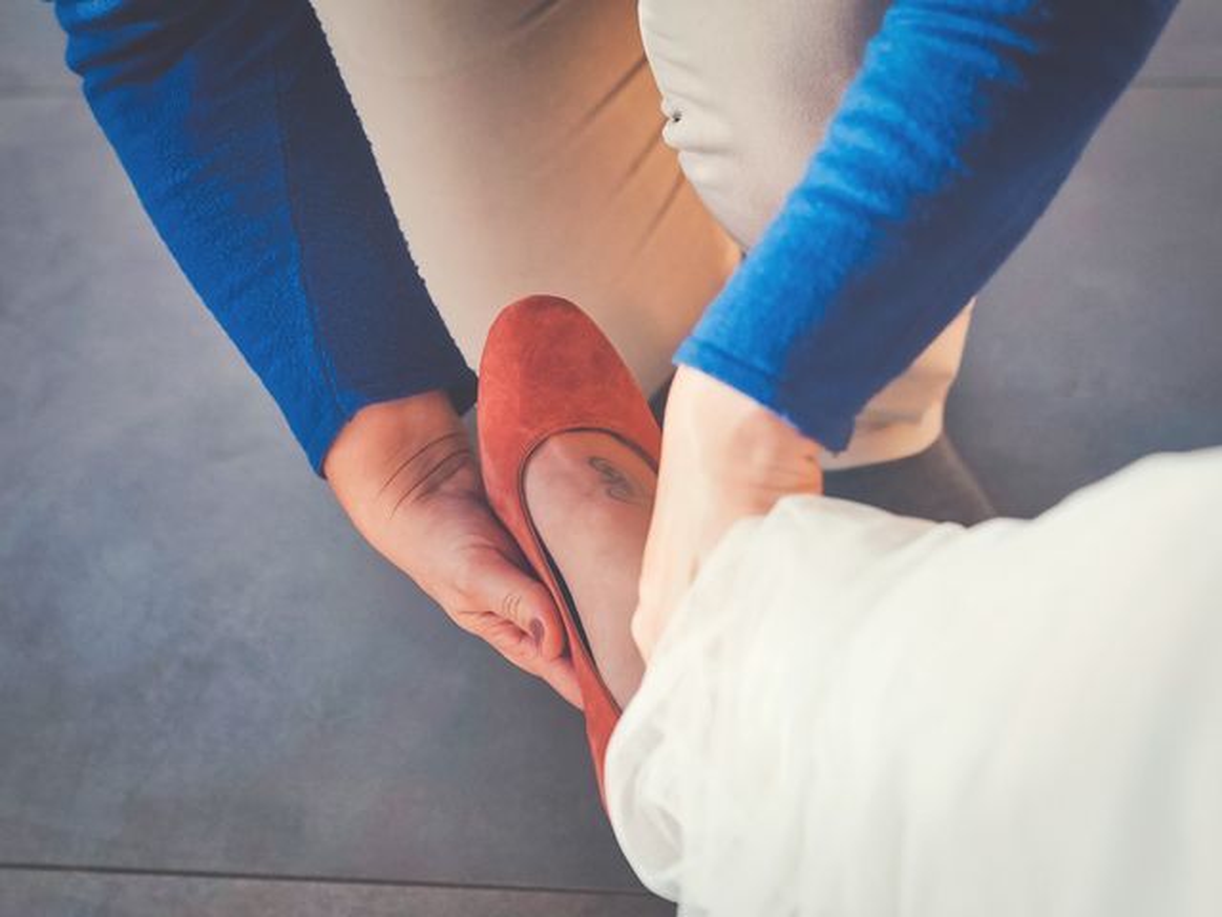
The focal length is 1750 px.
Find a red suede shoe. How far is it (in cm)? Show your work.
Position in the image: (547, 404)
Edges: (543, 297), (600, 789)
Size in pixels = √((600 − 543)² + (789 − 297)²) = 495 px
True size ≈ 22.0 cm
Depth = focal length × true size / size in pixels = 1750 × 22.0 / 495 = 77.8 cm
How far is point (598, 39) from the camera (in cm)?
80.9
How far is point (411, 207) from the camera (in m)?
0.84
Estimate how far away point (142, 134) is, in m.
0.73
